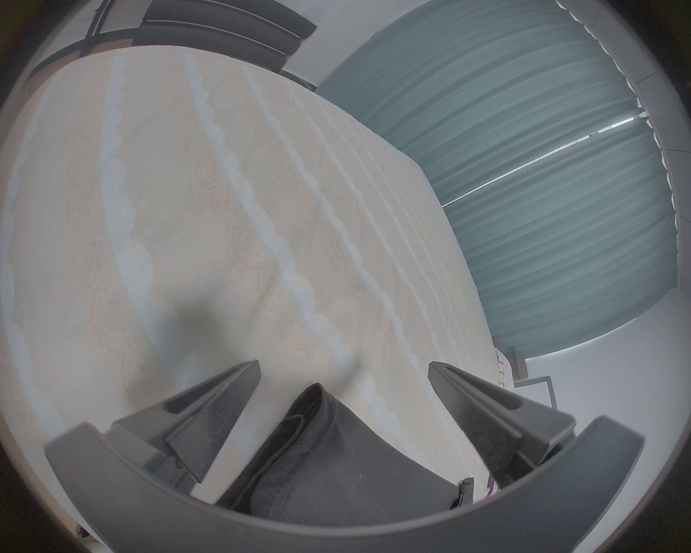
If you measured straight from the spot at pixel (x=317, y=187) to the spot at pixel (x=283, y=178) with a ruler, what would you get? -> About 1.6 inches
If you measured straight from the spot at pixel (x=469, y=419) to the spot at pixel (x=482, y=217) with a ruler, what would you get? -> About 62.9 inches
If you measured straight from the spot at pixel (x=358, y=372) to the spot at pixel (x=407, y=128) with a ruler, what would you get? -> About 69.4 inches
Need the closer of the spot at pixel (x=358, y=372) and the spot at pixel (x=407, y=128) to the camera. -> The spot at pixel (x=358, y=372)
